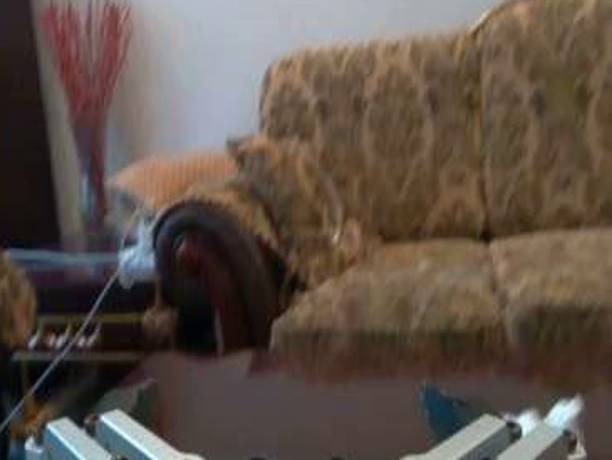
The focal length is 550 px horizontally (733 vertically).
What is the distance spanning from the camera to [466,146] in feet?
5.83

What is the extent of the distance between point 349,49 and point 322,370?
4.082ft

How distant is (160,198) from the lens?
5.804 ft

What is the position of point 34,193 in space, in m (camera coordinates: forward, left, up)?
(2.423, 1.262, 0.125)

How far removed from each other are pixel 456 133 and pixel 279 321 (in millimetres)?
803

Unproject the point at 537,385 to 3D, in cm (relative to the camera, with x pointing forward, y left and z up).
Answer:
(70.8, -28.5, -14.5)

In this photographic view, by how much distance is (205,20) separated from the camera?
2.26 metres

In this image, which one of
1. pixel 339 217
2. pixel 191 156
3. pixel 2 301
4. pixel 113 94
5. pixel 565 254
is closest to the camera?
pixel 2 301

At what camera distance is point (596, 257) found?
1.31 meters

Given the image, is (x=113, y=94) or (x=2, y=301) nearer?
(x=2, y=301)

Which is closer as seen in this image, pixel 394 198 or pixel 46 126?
pixel 394 198

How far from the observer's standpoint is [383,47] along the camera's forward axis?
1860 mm

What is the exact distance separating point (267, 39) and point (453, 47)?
0.76 meters

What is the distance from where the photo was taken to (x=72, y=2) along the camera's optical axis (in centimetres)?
239.6

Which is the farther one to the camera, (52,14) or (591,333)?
(52,14)

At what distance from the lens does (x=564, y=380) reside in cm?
71.6

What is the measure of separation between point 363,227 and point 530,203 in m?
0.50

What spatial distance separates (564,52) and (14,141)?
2.16 m

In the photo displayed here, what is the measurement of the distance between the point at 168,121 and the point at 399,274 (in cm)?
134.2

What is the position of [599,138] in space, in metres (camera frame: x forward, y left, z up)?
(1.675, -0.855, 0.202)

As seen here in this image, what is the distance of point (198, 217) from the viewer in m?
1.38

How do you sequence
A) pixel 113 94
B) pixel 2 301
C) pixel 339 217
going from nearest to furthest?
pixel 2 301 → pixel 339 217 → pixel 113 94

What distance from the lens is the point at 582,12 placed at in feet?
5.62
